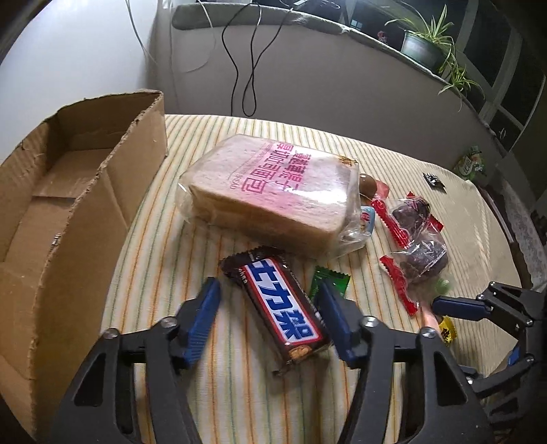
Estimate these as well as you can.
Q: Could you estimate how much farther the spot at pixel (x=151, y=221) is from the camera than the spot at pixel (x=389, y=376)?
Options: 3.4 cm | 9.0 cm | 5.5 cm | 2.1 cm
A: 9.0 cm
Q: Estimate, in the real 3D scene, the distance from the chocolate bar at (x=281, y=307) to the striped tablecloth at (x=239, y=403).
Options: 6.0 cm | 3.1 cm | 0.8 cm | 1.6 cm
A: 6.0 cm
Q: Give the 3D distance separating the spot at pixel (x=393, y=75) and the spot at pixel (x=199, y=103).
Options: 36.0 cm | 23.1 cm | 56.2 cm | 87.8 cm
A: 56.2 cm
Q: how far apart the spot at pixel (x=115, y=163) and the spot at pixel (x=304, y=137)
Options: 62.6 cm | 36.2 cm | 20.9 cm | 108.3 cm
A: 20.9 cm
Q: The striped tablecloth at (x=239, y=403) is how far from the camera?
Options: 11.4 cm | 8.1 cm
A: 8.1 cm
